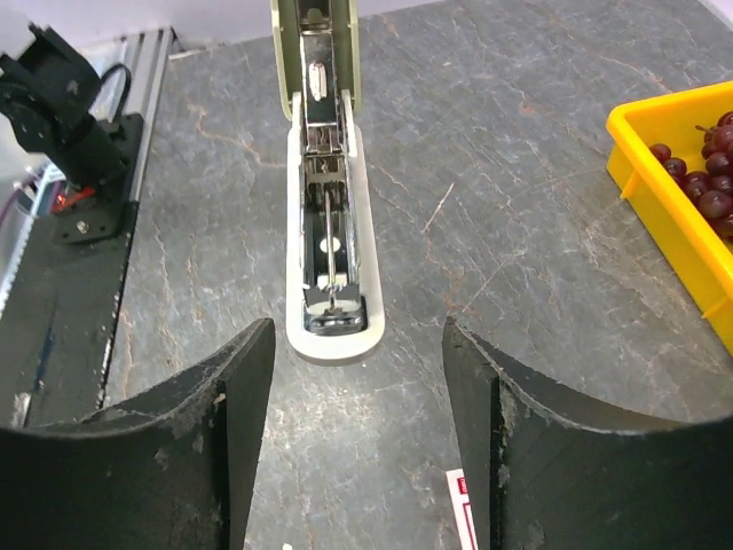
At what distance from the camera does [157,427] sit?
6.7 centimetres

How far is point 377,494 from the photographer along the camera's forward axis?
30.6cm

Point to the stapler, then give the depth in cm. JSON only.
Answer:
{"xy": [329, 206], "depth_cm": 14.1}

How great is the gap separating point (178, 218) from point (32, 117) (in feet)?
0.49

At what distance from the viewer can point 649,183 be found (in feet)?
1.15

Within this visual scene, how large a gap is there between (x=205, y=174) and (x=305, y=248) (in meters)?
0.41

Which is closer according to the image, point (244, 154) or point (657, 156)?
point (657, 156)

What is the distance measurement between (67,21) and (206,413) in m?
0.82

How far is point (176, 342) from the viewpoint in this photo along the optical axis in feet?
1.28

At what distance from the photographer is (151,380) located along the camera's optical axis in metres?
0.37

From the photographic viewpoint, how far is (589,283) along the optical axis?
1.217 feet

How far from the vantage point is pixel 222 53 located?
63.0 centimetres

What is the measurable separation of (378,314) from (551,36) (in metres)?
0.57

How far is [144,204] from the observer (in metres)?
0.48

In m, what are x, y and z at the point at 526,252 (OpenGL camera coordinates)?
(0.143, 0.020, -0.394)

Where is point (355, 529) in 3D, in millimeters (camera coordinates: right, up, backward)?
(-6, -169, -296)

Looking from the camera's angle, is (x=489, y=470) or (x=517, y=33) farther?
(x=517, y=33)

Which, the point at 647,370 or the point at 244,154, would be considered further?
the point at 244,154
